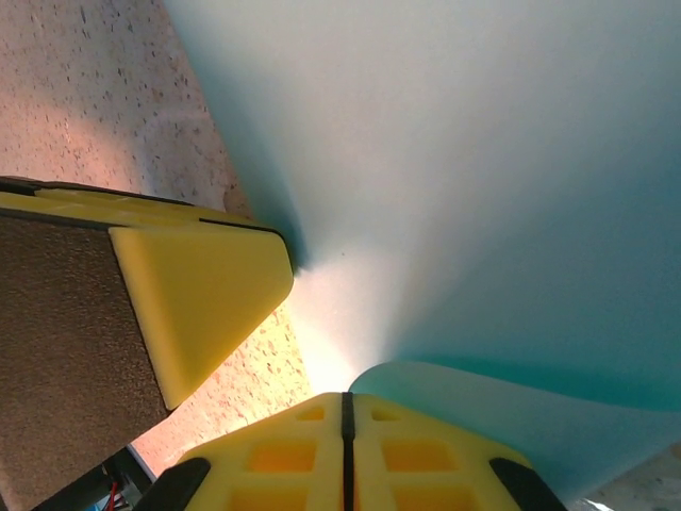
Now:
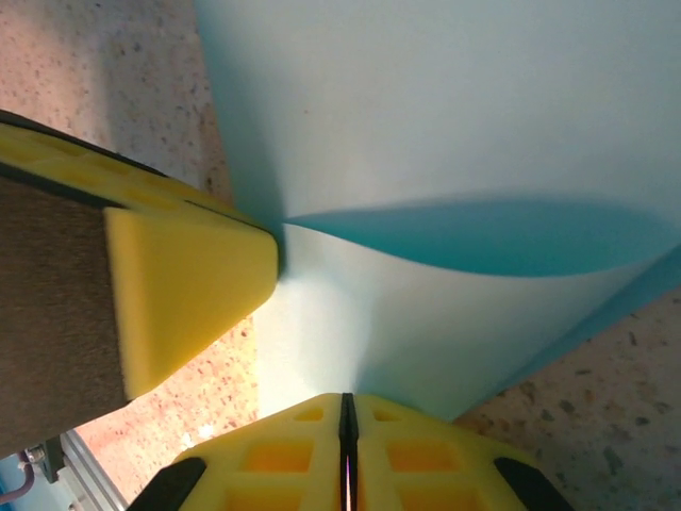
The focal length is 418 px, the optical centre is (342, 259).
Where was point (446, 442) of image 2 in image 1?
on the gripper
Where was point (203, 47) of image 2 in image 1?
[252, 196]
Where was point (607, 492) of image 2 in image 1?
out of view
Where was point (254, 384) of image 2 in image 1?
hidden
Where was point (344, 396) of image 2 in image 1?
on the gripper
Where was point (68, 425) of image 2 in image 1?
on the gripper
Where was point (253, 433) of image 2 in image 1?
on the gripper
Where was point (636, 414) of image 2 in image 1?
out of view
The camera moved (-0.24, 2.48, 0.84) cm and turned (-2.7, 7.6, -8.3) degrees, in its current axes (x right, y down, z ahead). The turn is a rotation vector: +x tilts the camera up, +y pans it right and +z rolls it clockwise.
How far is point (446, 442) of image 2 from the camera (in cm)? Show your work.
Match in image 1: it moves with the camera, so can't triangulate
Depth ~ 6.8 cm
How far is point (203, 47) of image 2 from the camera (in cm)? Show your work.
Match in image 1: (252, 196)
Lens distortion: small
Without the rotation = (252, 196) rotated by (2.7, -7.6, 8.3) degrees = (203, 156)
Shift in y = 156 - 47 = 109 px
Pixels from centre = 156 - 259 = -103 px
Depth = (focal length * move down - pixels from centre * move ahead) / shift = (418 * 2.48 - (-103) * 0.84) / 109 = (1036.64 - (-86.52)) / 109 = 1123.16 / 109 = 10.3 cm
